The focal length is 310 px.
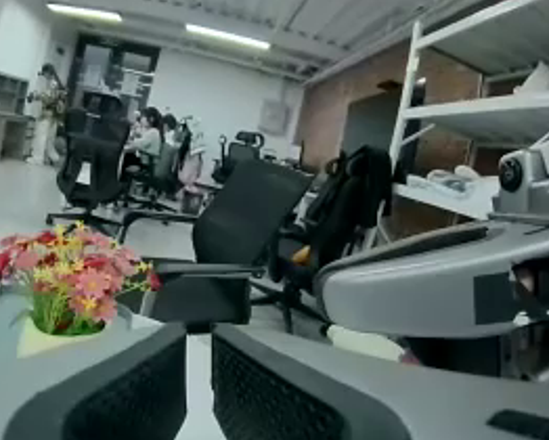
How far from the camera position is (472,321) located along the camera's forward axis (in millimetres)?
119

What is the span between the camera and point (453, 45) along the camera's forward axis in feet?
5.15

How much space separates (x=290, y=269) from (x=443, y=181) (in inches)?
36.15

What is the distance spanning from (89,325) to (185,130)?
301.6cm

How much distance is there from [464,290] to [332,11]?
426.4 centimetres

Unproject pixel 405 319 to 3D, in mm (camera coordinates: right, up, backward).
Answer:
(54, -41, -129)

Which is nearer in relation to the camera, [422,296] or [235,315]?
[422,296]

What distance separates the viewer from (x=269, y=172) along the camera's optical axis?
1.25 meters

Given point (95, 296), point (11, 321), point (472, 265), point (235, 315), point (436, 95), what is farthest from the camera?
point (436, 95)

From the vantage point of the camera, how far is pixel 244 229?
1155mm

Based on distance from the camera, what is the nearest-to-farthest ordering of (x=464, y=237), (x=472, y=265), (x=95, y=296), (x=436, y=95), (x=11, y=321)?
(x=472, y=265), (x=464, y=237), (x=95, y=296), (x=11, y=321), (x=436, y=95)

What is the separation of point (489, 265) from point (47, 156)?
5379mm

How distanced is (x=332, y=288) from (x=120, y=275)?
0.28 meters

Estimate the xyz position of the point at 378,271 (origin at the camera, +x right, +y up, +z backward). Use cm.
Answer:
(4.4, -2.2, -13.6)

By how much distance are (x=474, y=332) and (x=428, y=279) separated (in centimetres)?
2.9

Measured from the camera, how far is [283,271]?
185.8 cm

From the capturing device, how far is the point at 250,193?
1.26 m

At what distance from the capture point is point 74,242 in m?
0.34

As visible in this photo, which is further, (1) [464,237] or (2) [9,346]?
(2) [9,346]

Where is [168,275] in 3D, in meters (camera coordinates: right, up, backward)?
(-0.284, -0.158, -0.836)

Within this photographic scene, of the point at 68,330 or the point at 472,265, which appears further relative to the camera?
the point at 68,330

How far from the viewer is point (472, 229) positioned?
18.0 centimetres

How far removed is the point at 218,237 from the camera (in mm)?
1230
